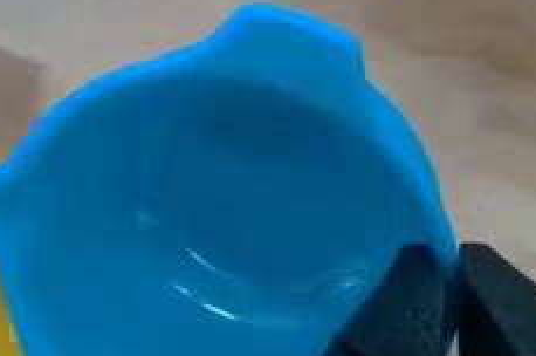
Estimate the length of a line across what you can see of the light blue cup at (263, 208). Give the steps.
Physical span ~ 6.7 cm
Endpoints: (18, 329), (412, 135)
Span in the image = sqrt((412 - 18)**2 + (329 - 135)**2) = 439 px
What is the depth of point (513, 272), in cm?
9.5
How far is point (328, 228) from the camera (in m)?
0.132
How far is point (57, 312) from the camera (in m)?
0.117
